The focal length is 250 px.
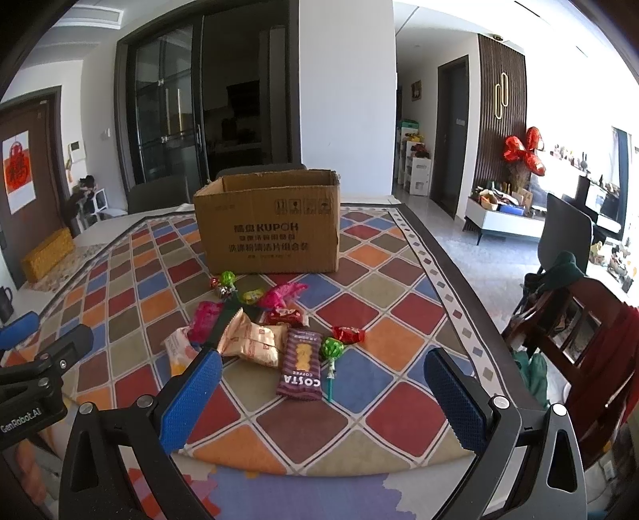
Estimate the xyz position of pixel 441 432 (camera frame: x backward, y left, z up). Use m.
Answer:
(-0.181, -0.114, -0.149)

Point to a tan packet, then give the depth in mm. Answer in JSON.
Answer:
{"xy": [252, 338], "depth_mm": 253}

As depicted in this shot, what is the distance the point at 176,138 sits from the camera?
141.0cm

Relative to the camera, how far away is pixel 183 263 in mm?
457

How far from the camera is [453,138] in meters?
2.604

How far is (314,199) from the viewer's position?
337 mm

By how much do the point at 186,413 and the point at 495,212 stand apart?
98.67 inches

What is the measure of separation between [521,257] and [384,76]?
212.1 centimetres

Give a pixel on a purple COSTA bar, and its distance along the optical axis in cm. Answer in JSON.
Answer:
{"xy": [302, 366], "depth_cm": 25.0}

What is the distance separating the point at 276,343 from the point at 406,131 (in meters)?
4.218

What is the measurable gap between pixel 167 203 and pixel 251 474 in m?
1.101

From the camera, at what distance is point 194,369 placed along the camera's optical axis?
0.083 metres

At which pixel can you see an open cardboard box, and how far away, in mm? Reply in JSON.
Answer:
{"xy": [268, 224], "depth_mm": 357}

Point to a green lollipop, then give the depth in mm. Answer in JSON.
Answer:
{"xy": [332, 352], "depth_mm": 259}

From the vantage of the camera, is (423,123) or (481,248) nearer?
(481,248)

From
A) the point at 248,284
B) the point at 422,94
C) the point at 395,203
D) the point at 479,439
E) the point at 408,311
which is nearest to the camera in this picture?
the point at 479,439

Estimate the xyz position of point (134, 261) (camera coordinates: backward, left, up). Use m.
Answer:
(-0.474, 0.460, 0.035)

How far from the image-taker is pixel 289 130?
1.362 meters

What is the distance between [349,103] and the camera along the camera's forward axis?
3.990 ft

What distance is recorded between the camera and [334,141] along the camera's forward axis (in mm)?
1356

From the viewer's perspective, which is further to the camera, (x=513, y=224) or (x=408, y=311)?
(x=513, y=224)
